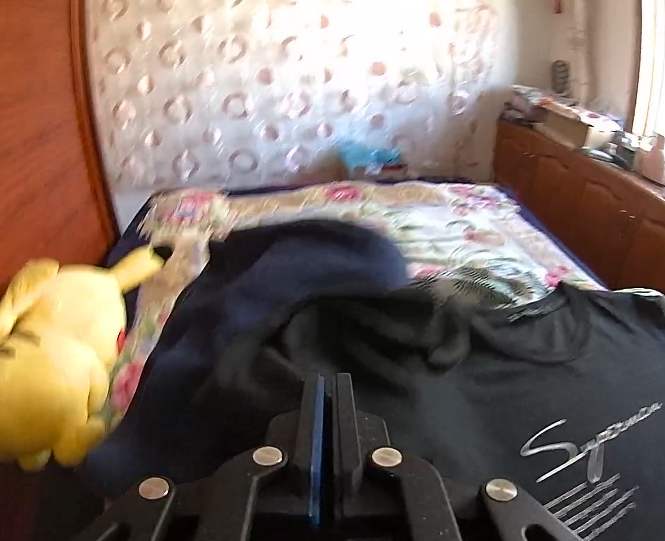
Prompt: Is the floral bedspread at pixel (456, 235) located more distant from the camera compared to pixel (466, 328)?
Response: yes

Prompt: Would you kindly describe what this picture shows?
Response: A black gripper points towards dark clothes lying on a bed with a floral cover, with a yellow plush toy on the left and a wooden cabinet with clutter on top along the right.

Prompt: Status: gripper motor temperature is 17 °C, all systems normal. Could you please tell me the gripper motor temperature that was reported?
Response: The reported gripper motor temperature is 17 °C.

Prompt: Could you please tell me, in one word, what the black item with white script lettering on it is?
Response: Shirt

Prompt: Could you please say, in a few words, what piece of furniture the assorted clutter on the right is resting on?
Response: On the wooden cabinet

